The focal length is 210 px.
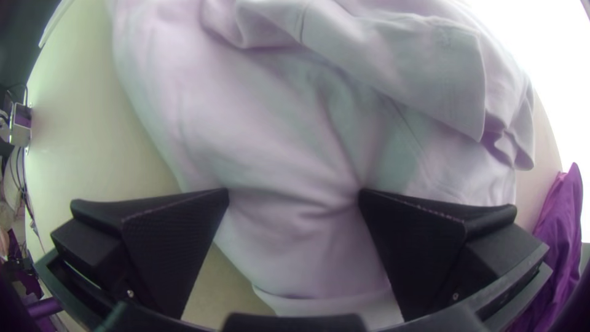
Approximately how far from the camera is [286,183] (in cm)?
9.2

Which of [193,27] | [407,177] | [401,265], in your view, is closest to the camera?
[401,265]

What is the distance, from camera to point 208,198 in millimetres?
82

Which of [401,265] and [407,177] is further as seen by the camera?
[407,177]

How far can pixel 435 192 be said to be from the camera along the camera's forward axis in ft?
0.27

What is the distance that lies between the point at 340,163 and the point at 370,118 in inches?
0.99

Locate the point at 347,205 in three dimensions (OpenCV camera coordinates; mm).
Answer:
(25, 30, 95)

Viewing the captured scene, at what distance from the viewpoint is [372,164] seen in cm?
9.4

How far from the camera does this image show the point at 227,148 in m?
0.09

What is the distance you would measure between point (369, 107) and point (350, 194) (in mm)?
42

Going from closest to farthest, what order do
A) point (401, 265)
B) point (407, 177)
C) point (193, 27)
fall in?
point (401, 265) < point (407, 177) < point (193, 27)

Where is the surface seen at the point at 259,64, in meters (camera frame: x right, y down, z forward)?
(-0.019, -0.040, 0.105)

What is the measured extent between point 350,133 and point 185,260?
9.0 centimetres

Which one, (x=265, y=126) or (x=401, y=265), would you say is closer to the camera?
(x=401, y=265)

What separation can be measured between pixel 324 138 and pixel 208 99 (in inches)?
2.40

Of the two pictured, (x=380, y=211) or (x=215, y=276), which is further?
(x=215, y=276)

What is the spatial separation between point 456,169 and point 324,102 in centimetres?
7.7

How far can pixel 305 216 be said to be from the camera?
92mm

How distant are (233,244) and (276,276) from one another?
0.03 m

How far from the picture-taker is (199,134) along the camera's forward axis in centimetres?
9.5

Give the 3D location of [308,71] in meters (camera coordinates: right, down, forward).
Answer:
(0.006, -0.034, 0.099)

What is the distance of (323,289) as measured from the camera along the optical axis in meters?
0.09

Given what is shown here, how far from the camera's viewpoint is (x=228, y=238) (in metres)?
0.10
